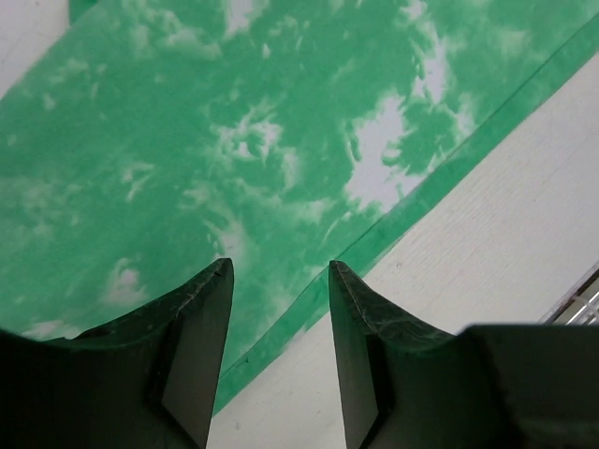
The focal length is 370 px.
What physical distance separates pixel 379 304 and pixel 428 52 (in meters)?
0.193

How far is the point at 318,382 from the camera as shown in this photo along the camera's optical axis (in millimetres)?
277

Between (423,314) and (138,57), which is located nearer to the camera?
(138,57)

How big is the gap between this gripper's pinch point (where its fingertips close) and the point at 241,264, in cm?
8.6

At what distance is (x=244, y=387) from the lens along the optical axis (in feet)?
0.863

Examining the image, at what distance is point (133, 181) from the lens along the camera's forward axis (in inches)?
8.34

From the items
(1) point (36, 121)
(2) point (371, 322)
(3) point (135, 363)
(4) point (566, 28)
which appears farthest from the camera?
(4) point (566, 28)

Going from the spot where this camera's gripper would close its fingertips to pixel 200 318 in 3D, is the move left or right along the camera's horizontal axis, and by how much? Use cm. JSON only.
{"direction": "left", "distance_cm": 2.1}

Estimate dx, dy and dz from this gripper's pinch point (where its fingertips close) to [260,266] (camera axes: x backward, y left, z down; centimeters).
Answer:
(-8.2, 1.5, 0.7)

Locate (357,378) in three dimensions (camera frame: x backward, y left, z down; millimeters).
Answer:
(-85, -15, 35)

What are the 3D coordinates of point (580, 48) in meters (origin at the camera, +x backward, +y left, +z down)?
(-0.247, -0.196, -0.122)

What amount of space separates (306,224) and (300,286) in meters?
0.041

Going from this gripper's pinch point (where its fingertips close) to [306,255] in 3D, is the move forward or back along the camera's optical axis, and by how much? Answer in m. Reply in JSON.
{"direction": "forward", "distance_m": 0.087}

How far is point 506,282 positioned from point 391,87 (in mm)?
181

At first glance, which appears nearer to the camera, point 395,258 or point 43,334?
point 43,334

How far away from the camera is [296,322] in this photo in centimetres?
25.2

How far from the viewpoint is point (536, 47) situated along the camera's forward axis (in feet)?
0.790

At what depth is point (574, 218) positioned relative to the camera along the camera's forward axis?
289 mm

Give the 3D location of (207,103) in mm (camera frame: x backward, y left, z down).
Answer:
(-210, 49, -72)

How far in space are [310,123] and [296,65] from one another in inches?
1.36

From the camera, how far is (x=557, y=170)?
0.276m

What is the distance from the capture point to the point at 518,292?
294mm

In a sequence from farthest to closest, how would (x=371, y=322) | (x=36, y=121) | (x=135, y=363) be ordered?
(x=36, y=121), (x=371, y=322), (x=135, y=363)

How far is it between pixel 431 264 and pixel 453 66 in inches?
5.35

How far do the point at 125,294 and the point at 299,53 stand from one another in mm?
177

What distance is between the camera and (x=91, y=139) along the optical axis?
20.5 cm

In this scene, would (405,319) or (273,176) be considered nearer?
(405,319)
